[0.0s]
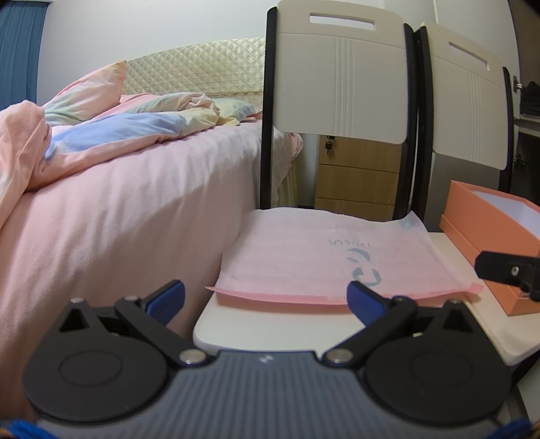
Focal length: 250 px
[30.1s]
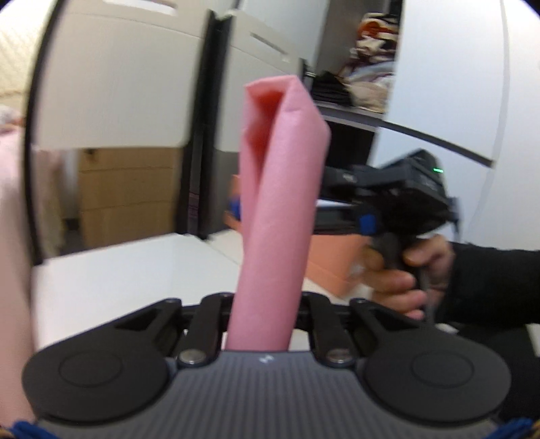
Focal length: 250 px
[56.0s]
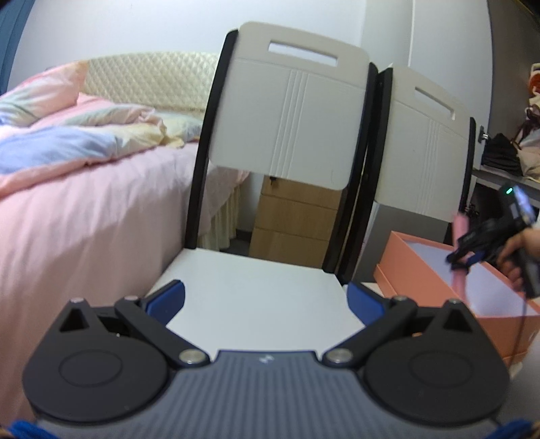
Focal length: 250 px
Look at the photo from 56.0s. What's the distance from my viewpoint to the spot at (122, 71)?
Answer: 43.5 inches
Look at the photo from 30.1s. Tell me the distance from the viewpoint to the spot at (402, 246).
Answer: 7.6 inches
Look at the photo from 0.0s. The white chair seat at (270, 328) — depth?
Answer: 10.4 inches
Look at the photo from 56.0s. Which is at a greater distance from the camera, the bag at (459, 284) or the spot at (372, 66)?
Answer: The spot at (372, 66)
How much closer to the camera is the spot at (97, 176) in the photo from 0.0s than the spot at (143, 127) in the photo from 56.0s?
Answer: 15.7 inches
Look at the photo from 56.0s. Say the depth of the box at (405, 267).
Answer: 17.5 inches
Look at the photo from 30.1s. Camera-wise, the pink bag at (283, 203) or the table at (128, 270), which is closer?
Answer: The pink bag
